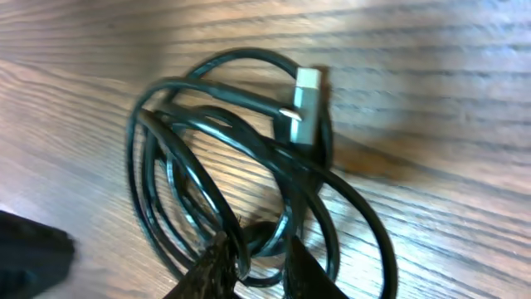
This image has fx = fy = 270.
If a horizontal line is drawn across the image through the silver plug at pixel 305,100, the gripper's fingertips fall below it.
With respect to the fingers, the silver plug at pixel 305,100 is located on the right.
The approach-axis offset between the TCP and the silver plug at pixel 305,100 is 0.03 meters.
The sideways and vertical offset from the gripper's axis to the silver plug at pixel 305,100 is 0.02 meters right and 0.04 meters up.
